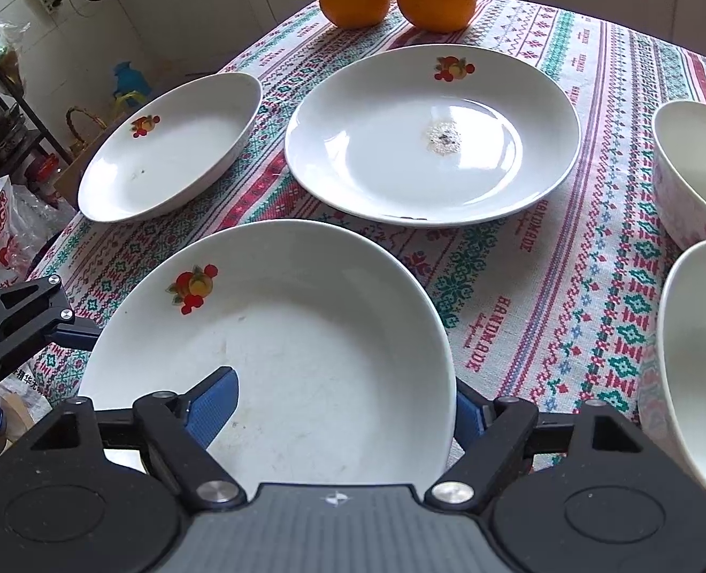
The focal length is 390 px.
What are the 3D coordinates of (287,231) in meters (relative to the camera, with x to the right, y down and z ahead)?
(-0.029, -0.024, 0.173)

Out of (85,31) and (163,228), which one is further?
(85,31)

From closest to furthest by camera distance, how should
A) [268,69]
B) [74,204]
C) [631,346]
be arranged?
[631,346] → [268,69] → [74,204]

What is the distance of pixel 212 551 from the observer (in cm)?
4.3

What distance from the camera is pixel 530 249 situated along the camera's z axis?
0.194 metres

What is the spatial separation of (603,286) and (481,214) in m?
0.074

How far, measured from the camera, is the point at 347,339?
0.533 ft

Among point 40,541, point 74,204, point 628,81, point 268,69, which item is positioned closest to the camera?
point 40,541

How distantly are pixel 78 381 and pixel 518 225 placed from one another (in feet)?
0.940

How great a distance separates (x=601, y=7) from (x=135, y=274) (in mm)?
1061

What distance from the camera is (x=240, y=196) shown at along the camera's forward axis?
0.264m

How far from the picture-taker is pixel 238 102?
302mm

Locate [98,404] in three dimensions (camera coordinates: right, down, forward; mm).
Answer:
(-115, 54, 149)

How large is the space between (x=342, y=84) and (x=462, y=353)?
20.8 centimetres

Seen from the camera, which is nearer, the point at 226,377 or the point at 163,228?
the point at 226,377

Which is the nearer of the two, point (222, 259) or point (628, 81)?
point (222, 259)

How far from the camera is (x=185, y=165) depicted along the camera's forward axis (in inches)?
11.89

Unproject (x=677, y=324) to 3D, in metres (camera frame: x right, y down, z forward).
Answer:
(0.136, 0.016, 0.125)

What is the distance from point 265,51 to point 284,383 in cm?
39.1

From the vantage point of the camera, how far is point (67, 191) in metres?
0.890

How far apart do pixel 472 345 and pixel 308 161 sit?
0.142 meters

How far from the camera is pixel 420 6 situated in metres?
0.310

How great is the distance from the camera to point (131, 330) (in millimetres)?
169
